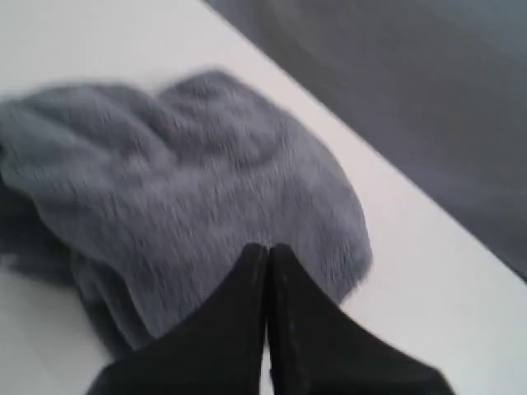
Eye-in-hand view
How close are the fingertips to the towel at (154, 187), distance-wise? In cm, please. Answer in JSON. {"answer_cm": 9.5}
